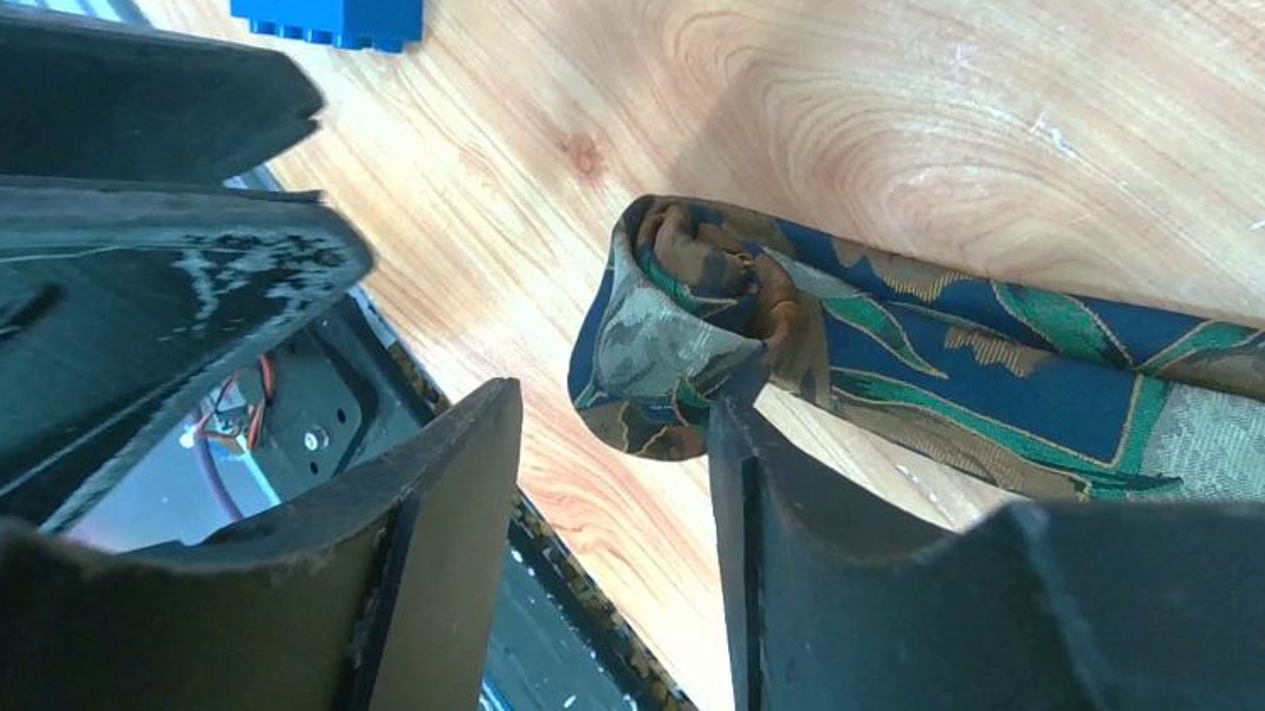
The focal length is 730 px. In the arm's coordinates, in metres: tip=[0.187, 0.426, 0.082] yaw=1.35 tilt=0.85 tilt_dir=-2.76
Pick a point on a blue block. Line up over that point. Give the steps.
Blue block: pixel (349, 9)
Going straight down, the gripper lands at: (610, 396)
Offset right in the picture: about -0.122 m
Offset up in the picture: about 0.095 m
Picture right, in the arm's axes = (cos(yaw), sin(yaw)) = (cos(1.35), sin(1.35)) = (0.219, 0.976)
Picture up, in the arm's axes = (-sin(yaw), cos(yaw)) = (-0.976, 0.219)
Move = offset right * picture right + offset up * picture up = -0.122 * (0.219, 0.976) + 0.095 * (-0.976, 0.219) = (-0.119, -0.098) m
Goal = tip + move = (0.187, 0.426) + (-0.119, -0.098) = (0.068, 0.328) m
Distance to move = sqrt((-0.119)^2 + (-0.098)^2) = 0.154 m
Lined up before the move (within 0.02 m)? 0.154 >= 0.02, so no
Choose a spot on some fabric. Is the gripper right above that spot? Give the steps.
Fabric: pixel (1077, 396)
Going straight down, the gripper lands at: (610, 396)
Offset right in the picture: about 0.080 m
Offset up in the picture: about 0.000 m
Picture right, in the arm's axes = (cos(yaw), sin(yaw)) = (cos(1.35), sin(1.35)) = (0.219, 0.976)
Picture up, in the arm's axes = (-sin(yaw), cos(yaw)) = (-0.976, 0.219)
Move = offset right * picture right + offset up * picture up = 0.080 * (0.219, 0.976) + 0.000 * (-0.976, 0.219) = (0.018, 0.078) m
Goal = tip + move = (0.187, 0.426) + (0.018, 0.078) = (0.205, 0.504) m
Distance to move = sqrt(0.018^2 + 0.078^2) = 0.080 m
Lined up (within 0.02 m)? 0.080 >= 0.02, so no
